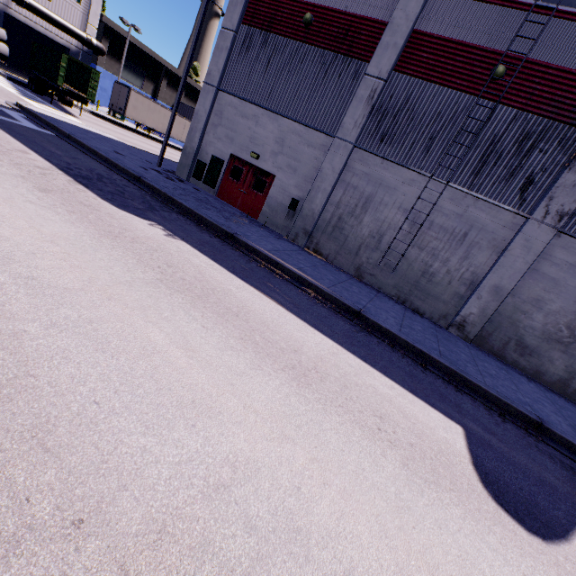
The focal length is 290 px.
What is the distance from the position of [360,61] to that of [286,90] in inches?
134

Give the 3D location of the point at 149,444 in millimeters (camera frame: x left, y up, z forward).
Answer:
(1274, -1440, 2656)

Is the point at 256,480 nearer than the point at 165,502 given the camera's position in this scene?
No

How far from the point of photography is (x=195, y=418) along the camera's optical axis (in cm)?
312

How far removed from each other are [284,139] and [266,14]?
568 cm

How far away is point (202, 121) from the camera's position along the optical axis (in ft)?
50.1

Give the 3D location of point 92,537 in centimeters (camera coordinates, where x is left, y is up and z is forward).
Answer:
(132, -168, 194)

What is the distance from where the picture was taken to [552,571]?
11.2 feet

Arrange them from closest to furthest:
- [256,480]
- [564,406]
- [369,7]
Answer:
[256,480] → [564,406] → [369,7]

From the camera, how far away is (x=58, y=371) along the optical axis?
2.90 metres

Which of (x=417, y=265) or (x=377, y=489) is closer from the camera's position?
(x=377, y=489)

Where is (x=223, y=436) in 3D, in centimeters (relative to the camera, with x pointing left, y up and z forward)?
(69, -158, 308)

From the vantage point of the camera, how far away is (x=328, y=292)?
882 cm

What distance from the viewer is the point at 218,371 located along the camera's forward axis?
3.93m

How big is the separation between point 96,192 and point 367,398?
29.6ft

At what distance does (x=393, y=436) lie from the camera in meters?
4.38

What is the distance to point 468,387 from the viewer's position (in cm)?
747

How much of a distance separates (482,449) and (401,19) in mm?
14381

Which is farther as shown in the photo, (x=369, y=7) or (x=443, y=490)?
(x=369, y=7)

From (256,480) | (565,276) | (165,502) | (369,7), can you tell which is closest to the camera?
(165,502)

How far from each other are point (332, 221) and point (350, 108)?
469cm

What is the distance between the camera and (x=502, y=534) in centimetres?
360

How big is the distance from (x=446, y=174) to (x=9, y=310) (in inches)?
514
